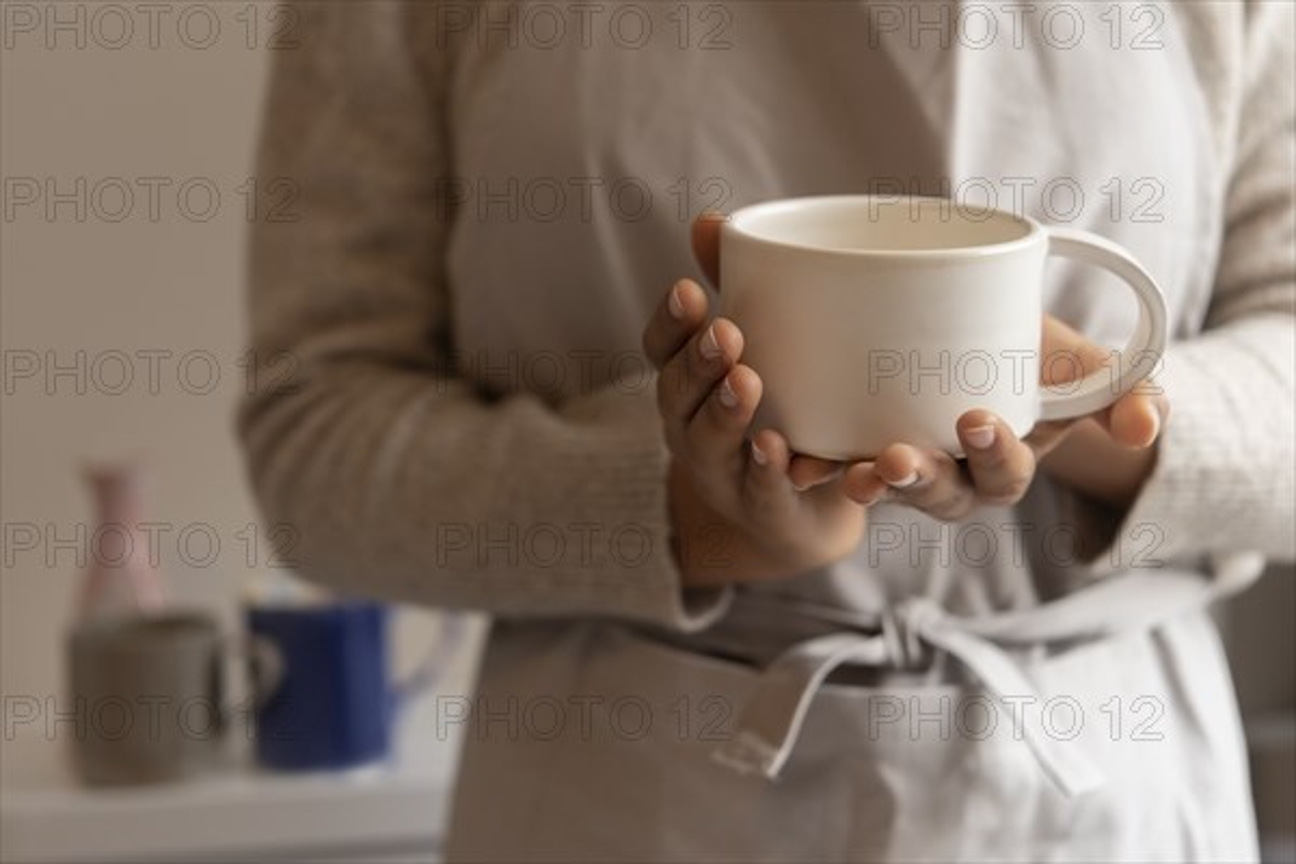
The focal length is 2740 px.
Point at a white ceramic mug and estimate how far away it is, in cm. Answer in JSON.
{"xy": [910, 318], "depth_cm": 78.4}
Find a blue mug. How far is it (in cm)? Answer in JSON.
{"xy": [327, 683], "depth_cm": 146.4}
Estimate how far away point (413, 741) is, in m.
1.530
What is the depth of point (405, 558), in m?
0.957
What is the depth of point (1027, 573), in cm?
94.7
